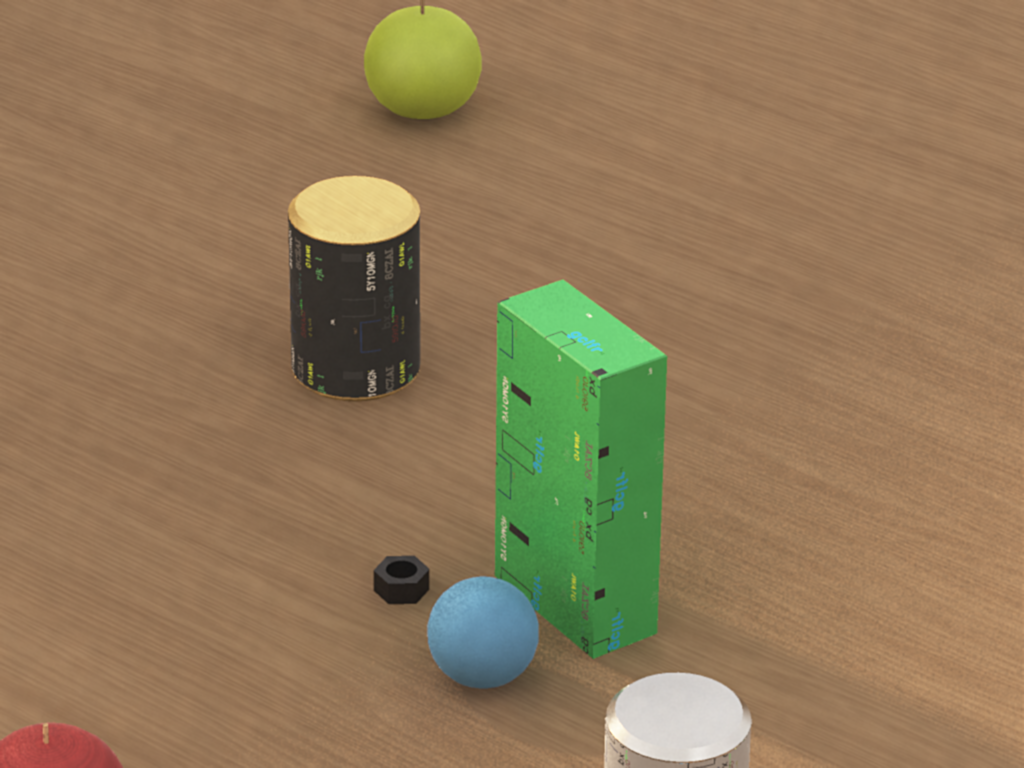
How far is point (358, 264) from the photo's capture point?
2178 millimetres

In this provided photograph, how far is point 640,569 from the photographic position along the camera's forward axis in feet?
6.588

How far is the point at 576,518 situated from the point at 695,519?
157 mm

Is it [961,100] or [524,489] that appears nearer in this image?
[524,489]

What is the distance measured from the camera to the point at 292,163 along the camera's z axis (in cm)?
247.0

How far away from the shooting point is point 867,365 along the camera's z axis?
226.9 cm

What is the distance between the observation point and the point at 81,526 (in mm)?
2119

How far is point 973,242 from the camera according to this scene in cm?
239.3

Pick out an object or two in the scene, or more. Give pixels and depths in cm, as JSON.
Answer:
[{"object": "nut", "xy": [401, 579], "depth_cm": 205.5}, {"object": "can", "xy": [354, 288], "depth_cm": 218.6}]

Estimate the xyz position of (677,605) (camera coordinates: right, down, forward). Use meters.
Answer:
(0.087, 0.117, 2.061)

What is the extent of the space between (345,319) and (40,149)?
36.9 cm

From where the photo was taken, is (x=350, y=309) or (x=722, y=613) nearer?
(x=722, y=613)

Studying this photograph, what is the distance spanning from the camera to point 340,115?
252.5 cm

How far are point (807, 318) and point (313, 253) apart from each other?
31.6 cm

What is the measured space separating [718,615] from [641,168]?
19.26 inches

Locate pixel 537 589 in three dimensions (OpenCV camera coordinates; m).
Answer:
(0.013, 0.107, 2.046)

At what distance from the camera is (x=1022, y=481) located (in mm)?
2166

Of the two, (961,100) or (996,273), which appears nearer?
(996,273)
